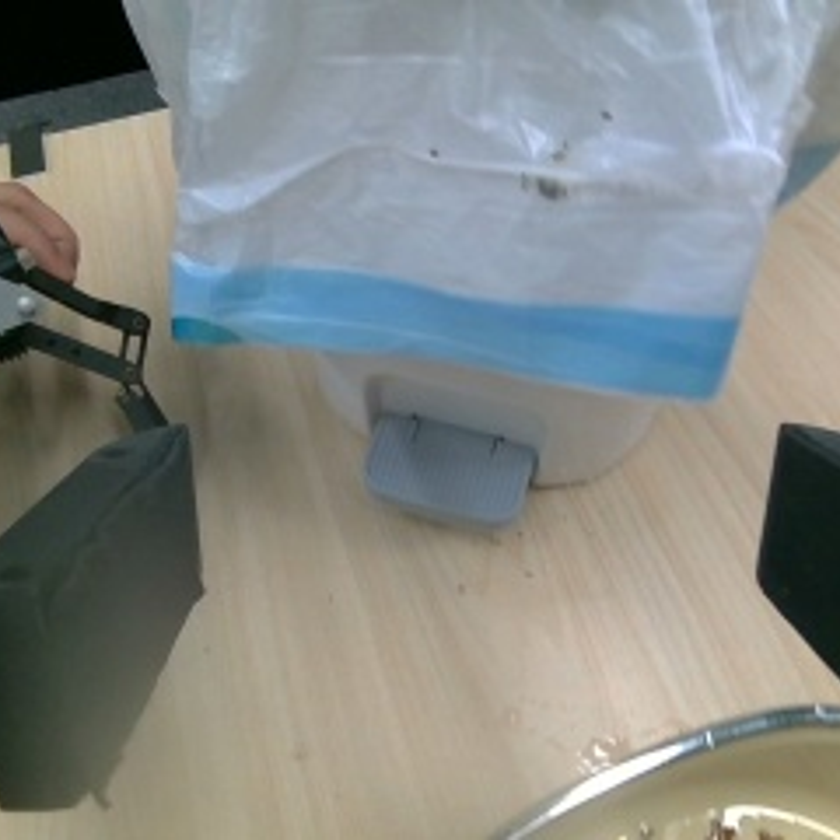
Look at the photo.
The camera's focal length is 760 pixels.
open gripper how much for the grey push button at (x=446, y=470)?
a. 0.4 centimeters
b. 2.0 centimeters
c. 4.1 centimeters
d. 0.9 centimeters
c
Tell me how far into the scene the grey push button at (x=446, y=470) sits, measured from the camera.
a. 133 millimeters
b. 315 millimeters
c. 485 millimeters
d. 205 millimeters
b
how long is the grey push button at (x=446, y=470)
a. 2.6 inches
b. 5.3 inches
a
